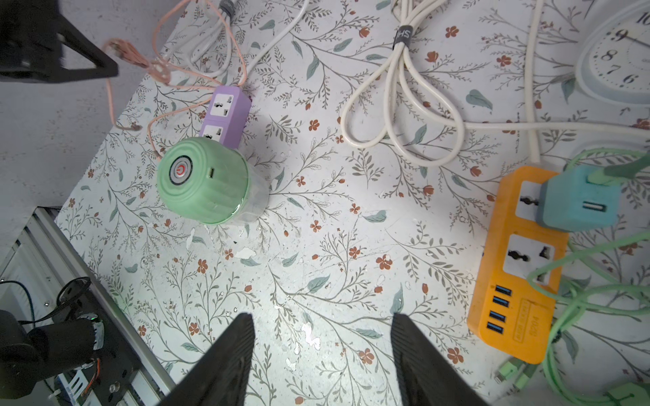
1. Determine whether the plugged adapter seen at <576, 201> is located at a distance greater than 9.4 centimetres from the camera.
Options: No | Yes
Yes
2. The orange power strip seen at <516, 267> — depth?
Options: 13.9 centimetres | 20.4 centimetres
20.4 centimetres
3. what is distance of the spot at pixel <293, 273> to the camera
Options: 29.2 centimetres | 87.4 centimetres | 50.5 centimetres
29.2 centimetres
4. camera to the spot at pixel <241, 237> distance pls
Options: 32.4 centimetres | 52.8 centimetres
32.4 centimetres
